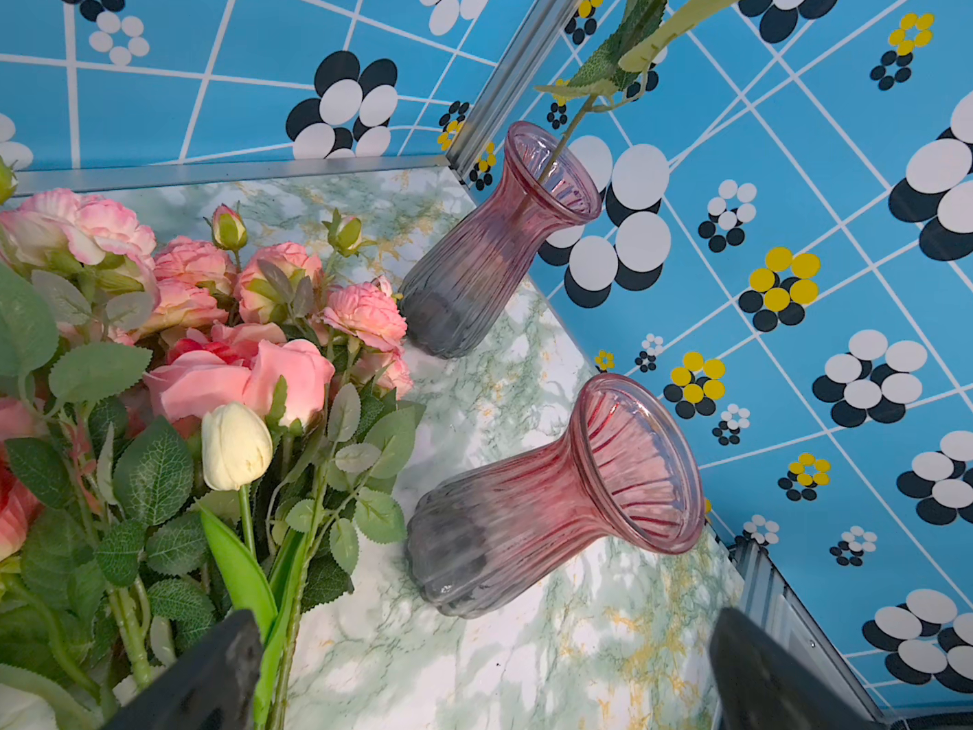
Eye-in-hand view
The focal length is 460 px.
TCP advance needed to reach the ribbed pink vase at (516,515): 15.7 cm
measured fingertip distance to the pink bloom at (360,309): 28.2 cm
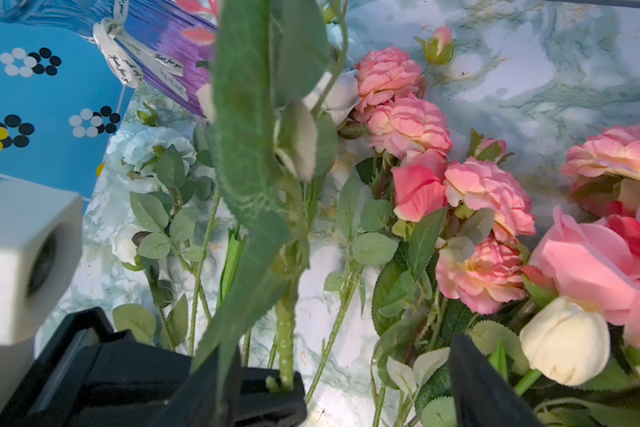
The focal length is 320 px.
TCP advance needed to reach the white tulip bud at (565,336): 5.1 cm
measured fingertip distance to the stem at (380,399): 23.0 cm
